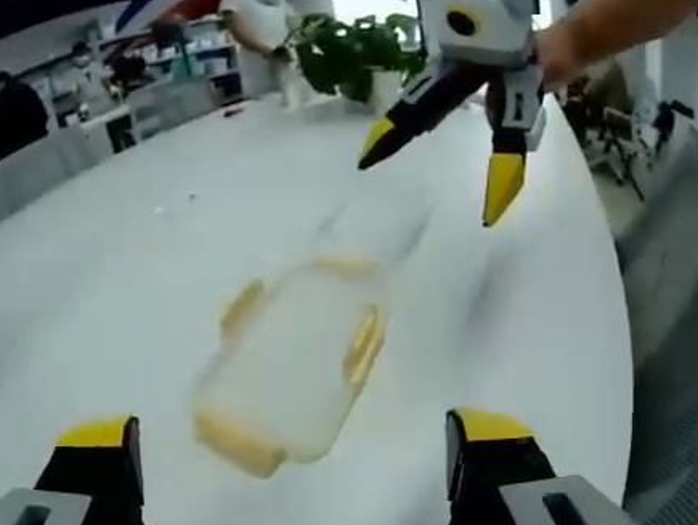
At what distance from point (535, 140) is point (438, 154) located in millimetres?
375

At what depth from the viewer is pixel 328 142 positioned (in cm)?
65.1

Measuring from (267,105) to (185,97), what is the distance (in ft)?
5.34

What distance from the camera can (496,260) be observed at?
0.33 metres

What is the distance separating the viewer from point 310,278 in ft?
1.03

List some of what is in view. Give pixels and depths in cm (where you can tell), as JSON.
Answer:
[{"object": "clear plastic food container", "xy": [289, 368]}, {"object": "white table", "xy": [125, 291], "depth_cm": 30.8}, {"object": "green plant", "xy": [358, 50], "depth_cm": 68.9}]

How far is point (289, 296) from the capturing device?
295 mm

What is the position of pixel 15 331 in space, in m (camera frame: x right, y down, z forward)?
(-0.384, 0.085, 0.248)

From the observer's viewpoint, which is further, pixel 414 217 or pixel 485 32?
pixel 414 217

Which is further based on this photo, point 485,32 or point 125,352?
point 125,352

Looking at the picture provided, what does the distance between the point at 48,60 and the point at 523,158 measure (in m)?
5.35

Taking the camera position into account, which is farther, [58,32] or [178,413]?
[58,32]

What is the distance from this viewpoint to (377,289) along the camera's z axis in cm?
29.9

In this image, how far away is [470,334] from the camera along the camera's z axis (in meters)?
0.25

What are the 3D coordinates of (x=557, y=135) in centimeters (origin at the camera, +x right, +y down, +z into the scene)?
(53.0, -30.3, 68.8)

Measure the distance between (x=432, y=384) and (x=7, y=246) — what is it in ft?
2.55

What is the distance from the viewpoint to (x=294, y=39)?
0.74m

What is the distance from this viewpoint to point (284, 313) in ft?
0.91
